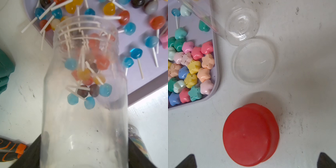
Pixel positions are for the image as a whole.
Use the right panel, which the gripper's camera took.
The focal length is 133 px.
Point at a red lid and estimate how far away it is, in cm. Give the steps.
Location: (249, 135)
Edges: (224, 146), (277, 123)
Size in the image = √((277 - 224)² + (146 - 123)²) = 58 px
True size ≈ 7.2 cm
Distance from the camera = focal length × true size / size in the image = 133 × 7.2 / 58 = 16.5 cm
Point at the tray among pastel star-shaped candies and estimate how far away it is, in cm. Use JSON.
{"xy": [183, 69], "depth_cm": 23.2}
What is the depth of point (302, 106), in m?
0.17
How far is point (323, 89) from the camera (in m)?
0.16
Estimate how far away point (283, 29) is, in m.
0.19
